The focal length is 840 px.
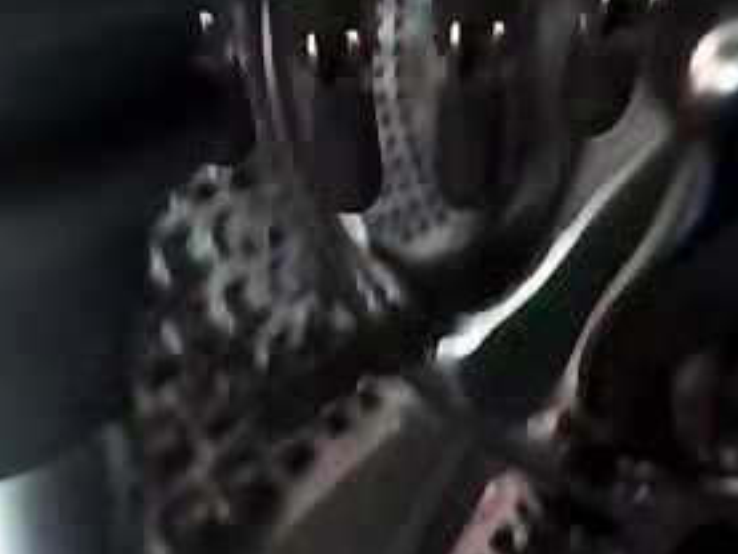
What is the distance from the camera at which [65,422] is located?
0.069 m

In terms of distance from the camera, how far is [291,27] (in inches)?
4.66

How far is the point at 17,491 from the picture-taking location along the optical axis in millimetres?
72

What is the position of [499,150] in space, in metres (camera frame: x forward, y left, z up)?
(0.138, -0.021, 0.020)

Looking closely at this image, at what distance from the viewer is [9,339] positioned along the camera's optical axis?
62 millimetres

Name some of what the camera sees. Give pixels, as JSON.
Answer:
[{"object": "perforated metal drum", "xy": [270, 339]}]

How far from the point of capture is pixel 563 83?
13.6 centimetres

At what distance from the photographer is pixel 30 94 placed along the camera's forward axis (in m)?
0.053

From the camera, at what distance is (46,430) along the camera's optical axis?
69 millimetres

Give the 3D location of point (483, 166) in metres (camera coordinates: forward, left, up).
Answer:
(0.137, -0.018, 0.017)

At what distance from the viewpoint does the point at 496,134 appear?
0.440ft
